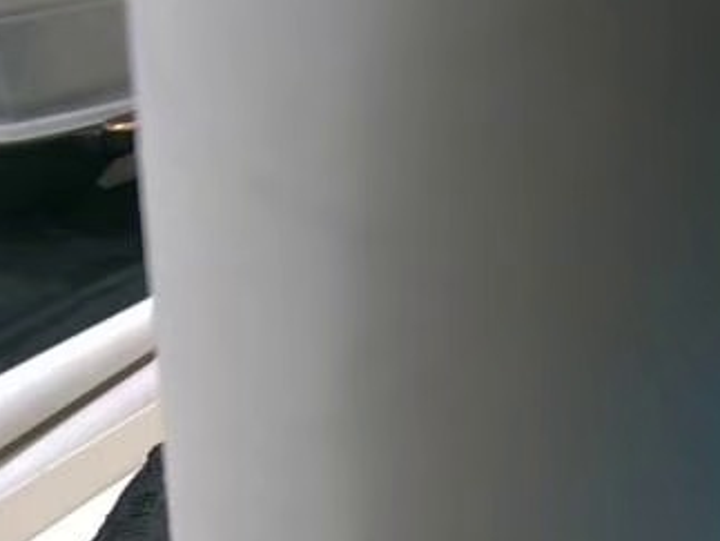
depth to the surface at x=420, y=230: 1.8 inches
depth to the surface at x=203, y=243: 2.0 inches
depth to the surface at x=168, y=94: 2.1 inches
